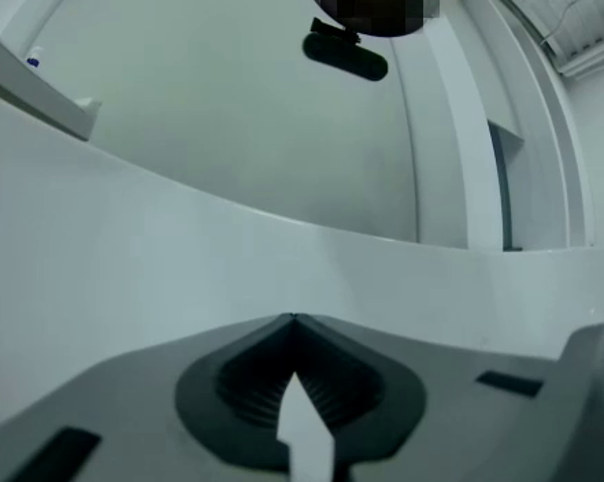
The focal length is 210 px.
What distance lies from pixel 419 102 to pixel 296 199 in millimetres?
558

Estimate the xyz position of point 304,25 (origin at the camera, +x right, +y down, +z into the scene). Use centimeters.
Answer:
(1.4, -73.0, 48.5)

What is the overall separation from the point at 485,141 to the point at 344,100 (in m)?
0.458

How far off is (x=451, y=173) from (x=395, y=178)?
6.47 inches

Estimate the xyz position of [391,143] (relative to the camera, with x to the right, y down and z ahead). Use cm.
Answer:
(27.4, -29.2, 55.7)

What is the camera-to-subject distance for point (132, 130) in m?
0.367

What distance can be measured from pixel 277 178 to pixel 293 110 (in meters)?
0.200

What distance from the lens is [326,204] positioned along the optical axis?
499 mm

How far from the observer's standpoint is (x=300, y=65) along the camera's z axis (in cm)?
48.1

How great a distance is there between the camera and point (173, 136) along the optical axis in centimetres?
39.7

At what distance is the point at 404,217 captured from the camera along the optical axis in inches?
22.19

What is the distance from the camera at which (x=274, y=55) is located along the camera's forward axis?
460 mm

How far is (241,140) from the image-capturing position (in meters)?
0.442

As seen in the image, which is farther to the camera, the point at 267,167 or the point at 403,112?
the point at 403,112

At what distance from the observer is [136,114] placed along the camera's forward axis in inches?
14.44

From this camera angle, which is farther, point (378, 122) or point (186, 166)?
point (378, 122)

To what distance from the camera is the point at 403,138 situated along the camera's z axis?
57.1 centimetres

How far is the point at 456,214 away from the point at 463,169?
124 millimetres

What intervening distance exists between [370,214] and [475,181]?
308 mm

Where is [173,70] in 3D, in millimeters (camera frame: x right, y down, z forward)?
(-347, -446, 385)
